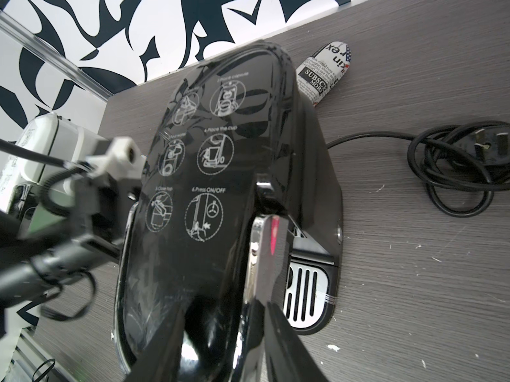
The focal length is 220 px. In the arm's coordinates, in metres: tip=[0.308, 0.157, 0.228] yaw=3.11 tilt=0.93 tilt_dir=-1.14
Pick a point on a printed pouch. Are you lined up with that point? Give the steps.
Printed pouch: pixel (327, 70)
Spot straight below the gripper: (231, 313)
Gap right in the image ≈ 0.047 m
Gap up in the image ≈ 0.269 m
Image right, in the arm's axes = (cos(yaw), sin(yaw)) = (cos(3.11), sin(3.11)) = (-1.000, 0.032)
Image up, in the arm's axes = (-sin(yaw), cos(yaw)) = (-0.032, -1.000)
Move = gap right × image right + gap up × image up = 0.047 × (-1.000, 0.032) + 0.269 × (-0.032, -1.000) = (-0.056, -0.267) m
Goal = tip + move = (0.308, 0.157) + (-0.056, -0.267) = (0.252, -0.110) m
Distance to move = √((-0.056)² + (-0.267)²) = 0.273 m
Lined up (within 0.02 m)? 0.273 ≥ 0.02, so no
